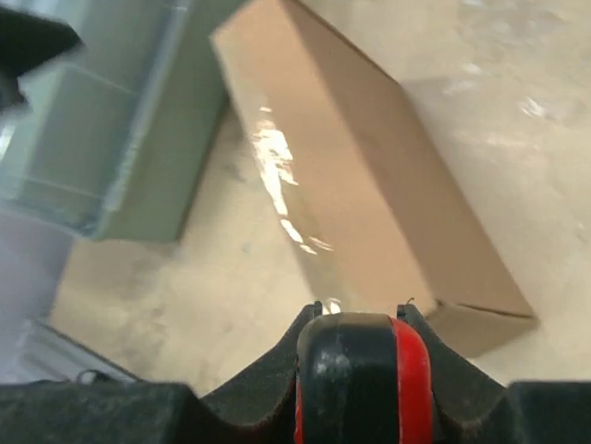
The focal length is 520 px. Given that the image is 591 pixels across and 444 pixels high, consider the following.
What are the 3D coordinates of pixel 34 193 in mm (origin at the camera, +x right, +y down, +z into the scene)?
(-238, -26, 515)

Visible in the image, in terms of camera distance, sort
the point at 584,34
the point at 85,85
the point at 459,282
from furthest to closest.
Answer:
1. the point at 85,85
2. the point at 584,34
3. the point at 459,282

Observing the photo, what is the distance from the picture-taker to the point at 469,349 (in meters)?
0.349

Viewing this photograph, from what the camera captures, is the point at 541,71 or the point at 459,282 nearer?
the point at 459,282

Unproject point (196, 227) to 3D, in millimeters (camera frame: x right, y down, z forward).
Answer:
(-115, 6, 638)

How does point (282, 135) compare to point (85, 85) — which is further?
point (85, 85)

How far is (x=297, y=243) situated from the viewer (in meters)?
0.299

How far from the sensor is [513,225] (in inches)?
15.79

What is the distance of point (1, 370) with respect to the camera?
805 mm

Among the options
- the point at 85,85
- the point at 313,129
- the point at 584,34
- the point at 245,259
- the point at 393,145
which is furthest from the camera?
the point at 245,259

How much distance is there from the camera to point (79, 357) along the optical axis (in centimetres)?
72.1

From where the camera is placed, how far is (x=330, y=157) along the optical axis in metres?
0.296

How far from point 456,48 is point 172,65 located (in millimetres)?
291

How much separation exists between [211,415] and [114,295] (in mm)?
717

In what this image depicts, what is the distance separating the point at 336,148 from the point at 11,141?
1.101 ft

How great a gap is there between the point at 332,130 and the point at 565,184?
0.208 metres

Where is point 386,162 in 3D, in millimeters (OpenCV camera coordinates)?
(55, -36, 310)

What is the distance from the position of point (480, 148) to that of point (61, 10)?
39.4 cm

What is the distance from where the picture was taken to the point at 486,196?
421 millimetres

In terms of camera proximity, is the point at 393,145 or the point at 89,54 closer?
the point at 393,145

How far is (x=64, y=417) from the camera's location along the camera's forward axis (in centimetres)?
3.6

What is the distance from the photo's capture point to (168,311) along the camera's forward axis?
0.637 meters

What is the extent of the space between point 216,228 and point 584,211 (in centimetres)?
39.5
